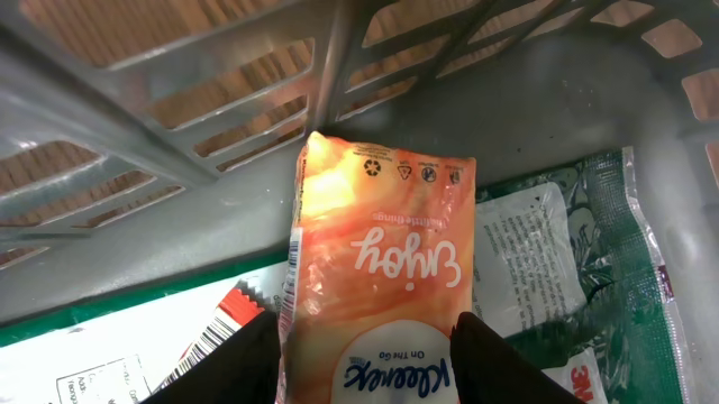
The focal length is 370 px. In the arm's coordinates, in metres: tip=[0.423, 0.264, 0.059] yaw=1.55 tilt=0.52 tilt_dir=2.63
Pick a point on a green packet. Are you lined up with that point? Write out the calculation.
Green packet: pixel (613, 269)
Where the gripper would land: (358, 331)
Gap right in the picture ≈ 0.118 m
Gap up in the picture ≈ 0.006 m
Picture right, in the arm's axes = (cos(yaw), sin(yaw)) = (cos(1.55), sin(1.55)) = (0.021, 1.000)
Picture up, in the arm's axes = (-sin(yaw), cos(yaw)) = (-1.000, 0.021)
Move = gap right × picture right + gap up × picture up = 0.118 × (0.021, 1.000) + 0.006 × (-1.000, 0.021) = (-0.004, 0.118) m
Goal = tip + move = (0.423, 0.264) + (-0.004, 0.118) = (0.419, 0.382) m
Distance to move = √((-0.004)² + 0.118²) = 0.118 m
Lined up (within 0.02 m)? 0.118 ≥ 0.02, so no
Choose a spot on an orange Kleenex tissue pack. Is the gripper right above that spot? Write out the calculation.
Orange Kleenex tissue pack: pixel (378, 258)
Where the gripper would land: (358, 331)
Gap right in the picture ≈ 0.004 m
Gap up in the picture ≈ 0.020 m
Picture right, in the arm's axes = (cos(yaw), sin(yaw)) = (cos(1.55), sin(1.55)) = (0.021, 1.000)
Picture up, in the arm's axes = (-sin(yaw), cos(yaw)) = (-1.000, 0.021)
Move = gap right × picture right + gap up × picture up = 0.004 × (0.021, 1.000) + 0.020 × (-1.000, 0.021) = (-0.020, 0.004) m
Goal = tip + move = (0.423, 0.264) + (-0.020, 0.004) = (0.403, 0.268) m
Distance to move = √((-0.020)² + 0.004²) = 0.02040 m
Lined up (within 0.02 m)? 0.02040 ≥ 0.02, so no
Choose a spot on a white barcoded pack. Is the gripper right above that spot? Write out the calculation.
White barcoded pack: pixel (101, 354)
Where the gripper would land: (358, 331)
Gap right in the picture ≈ -0.070 m
Gap up in the picture ≈ -0.011 m
Picture right, in the arm's axes = (cos(yaw), sin(yaw)) = (cos(1.55), sin(1.55)) = (0.021, 1.000)
Picture up, in the arm's axes = (-sin(yaw), cos(yaw)) = (-1.000, 0.021)
Move = gap right × picture right + gap up × picture up = -0.070 × (0.021, 1.000) + (-0.011) × (-1.000, 0.021) = (0.010, -0.070) m
Goal = tip + move = (0.423, 0.264) + (0.010, -0.070) = (0.433, 0.194) m
Distance to move = √(0.010² + (-0.070)²) = 0.071 m
Lined up (within 0.02 m)? 0.071 ≥ 0.02, so no
